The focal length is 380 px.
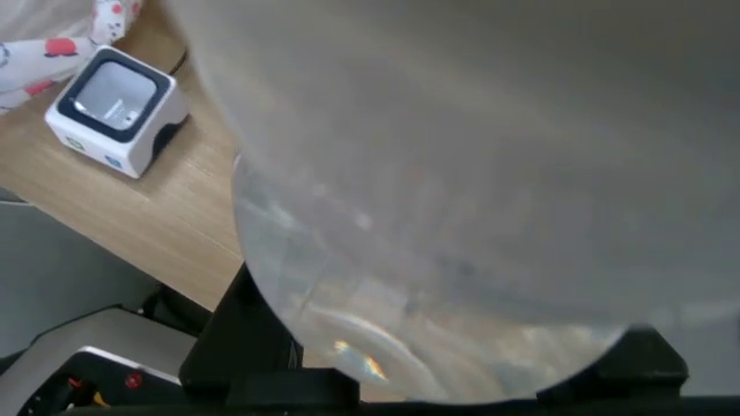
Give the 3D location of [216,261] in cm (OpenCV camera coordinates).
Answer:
(-17.8, 6.3, 44.3)

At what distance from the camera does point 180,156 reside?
0.471 meters

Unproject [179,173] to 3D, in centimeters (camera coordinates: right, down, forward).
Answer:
(-23.2, -4.2, 46.4)

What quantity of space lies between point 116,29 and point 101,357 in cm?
69.5

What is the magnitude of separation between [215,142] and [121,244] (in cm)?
16.0

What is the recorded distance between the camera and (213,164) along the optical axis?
474 mm

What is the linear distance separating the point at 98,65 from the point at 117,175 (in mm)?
122

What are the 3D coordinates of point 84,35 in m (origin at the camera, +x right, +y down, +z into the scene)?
(-0.330, -0.201, 0.436)

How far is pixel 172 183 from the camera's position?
45.8 centimetres

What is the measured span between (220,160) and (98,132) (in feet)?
0.419

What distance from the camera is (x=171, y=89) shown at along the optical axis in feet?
1.418

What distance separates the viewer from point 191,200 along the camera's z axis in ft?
1.502

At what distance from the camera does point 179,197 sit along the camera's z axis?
0.456 meters

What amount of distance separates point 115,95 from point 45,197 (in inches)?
5.28

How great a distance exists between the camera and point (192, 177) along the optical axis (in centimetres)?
46.7

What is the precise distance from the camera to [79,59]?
0.417 metres

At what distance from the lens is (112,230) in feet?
1.374
